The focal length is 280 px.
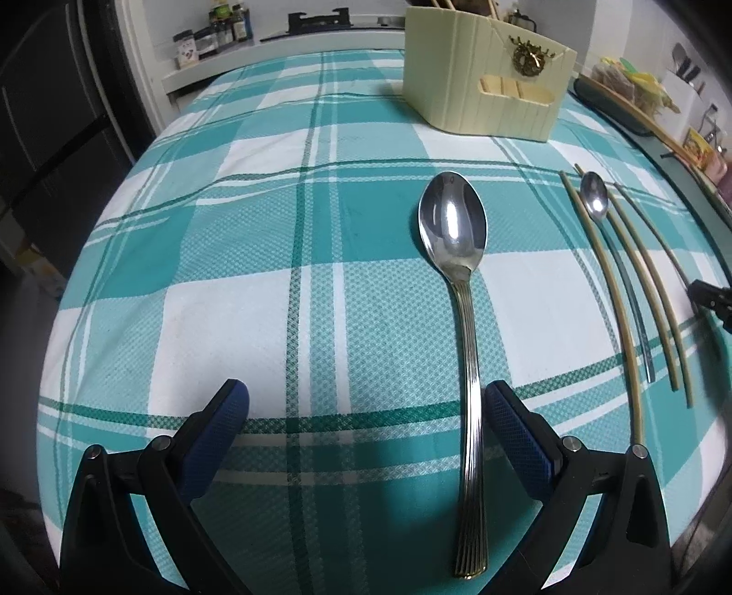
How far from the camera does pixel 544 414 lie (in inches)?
3.98

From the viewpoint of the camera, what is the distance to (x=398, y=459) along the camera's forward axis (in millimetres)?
96

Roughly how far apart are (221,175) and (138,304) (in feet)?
0.403

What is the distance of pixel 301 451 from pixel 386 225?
12.4 centimetres

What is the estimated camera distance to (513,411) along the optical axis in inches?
3.23

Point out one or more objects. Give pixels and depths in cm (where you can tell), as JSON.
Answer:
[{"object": "big spoon", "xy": [453, 224], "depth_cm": 14.0}, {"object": "cream holder", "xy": [485, 92], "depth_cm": 18.2}, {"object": "thin spoon", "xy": [600, 215]}, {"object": "large spoon", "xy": [458, 275], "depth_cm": 13.5}]

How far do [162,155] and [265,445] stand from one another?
13.02 inches

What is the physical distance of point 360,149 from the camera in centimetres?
20.2

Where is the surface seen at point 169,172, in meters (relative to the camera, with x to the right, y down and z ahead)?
(-0.192, -0.130, 0.209)

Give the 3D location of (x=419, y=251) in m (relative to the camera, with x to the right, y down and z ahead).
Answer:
(0.030, -0.027, 0.147)

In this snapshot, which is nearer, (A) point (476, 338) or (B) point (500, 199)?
(A) point (476, 338)

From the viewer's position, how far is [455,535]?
78mm

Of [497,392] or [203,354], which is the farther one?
[203,354]

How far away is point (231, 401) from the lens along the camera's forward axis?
93mm

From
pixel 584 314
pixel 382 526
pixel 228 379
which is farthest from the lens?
pixel 584 314

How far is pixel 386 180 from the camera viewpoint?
0.180 metres

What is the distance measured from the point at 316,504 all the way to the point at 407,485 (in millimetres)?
36

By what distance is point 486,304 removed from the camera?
13.0cm
